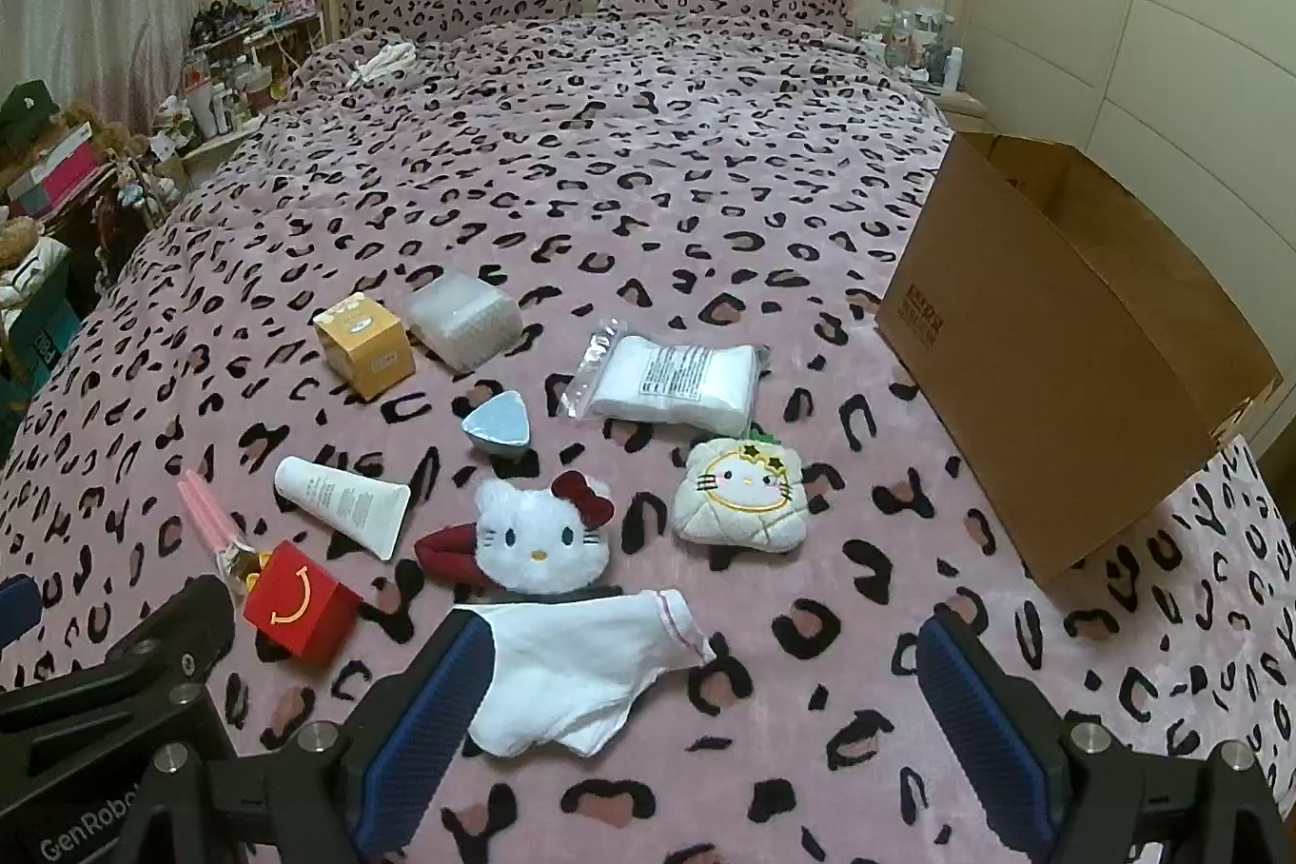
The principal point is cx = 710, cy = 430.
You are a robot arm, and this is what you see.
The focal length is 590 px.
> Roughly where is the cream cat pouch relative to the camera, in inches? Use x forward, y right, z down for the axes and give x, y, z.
(12.1, 0.9, 1.2)
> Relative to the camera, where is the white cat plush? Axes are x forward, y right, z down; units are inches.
(10.8, -3.0, 1.6)
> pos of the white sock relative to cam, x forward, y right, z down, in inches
(9.7, -2.2, 4.0)
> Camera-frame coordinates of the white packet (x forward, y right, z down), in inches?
(13.6, -0.6, -1.5)
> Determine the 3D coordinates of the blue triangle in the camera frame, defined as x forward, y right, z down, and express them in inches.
(13.3, -4.8, -0.6)
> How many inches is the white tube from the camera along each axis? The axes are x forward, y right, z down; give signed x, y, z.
(11.9, -8.4, 1.3)
